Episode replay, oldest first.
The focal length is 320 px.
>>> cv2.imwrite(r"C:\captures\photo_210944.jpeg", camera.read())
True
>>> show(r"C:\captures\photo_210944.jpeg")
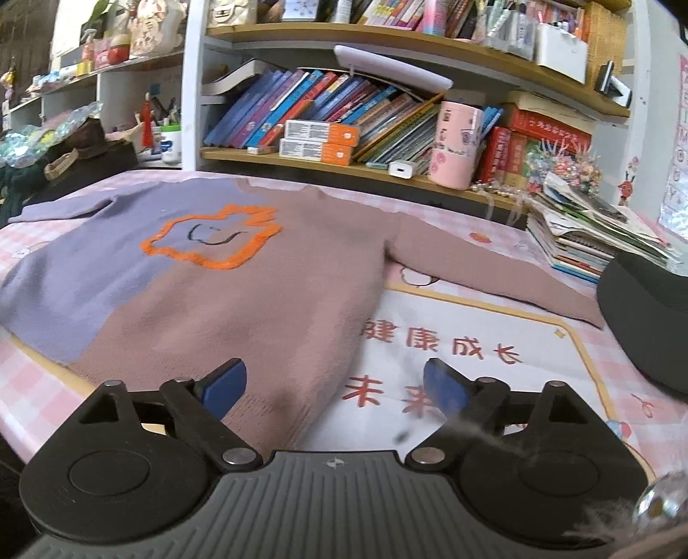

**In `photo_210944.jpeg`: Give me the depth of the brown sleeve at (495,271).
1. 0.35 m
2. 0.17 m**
1

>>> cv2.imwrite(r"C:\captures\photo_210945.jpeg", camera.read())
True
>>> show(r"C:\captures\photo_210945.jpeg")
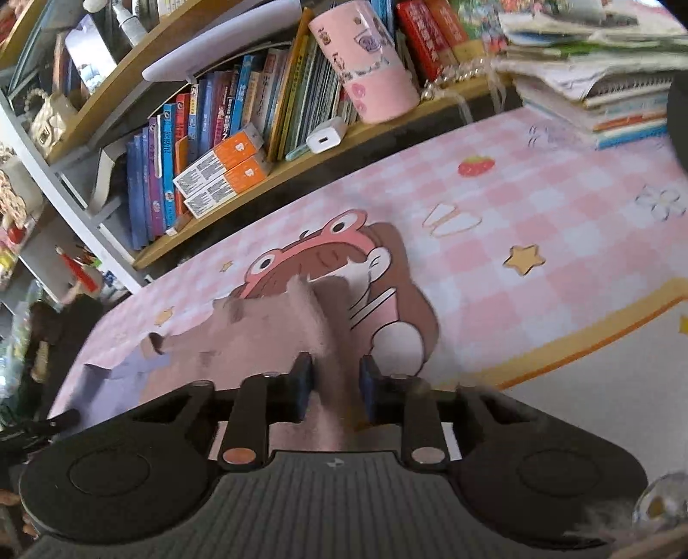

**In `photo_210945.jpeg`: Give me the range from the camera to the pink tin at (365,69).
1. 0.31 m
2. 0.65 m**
1

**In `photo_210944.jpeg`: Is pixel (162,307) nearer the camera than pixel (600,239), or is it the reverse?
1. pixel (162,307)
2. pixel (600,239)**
1

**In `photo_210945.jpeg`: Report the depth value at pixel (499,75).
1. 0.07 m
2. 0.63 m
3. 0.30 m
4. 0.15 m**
3

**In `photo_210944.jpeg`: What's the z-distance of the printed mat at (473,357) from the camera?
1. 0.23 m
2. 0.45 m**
1

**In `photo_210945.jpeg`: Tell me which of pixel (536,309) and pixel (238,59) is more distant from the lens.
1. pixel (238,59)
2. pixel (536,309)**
1

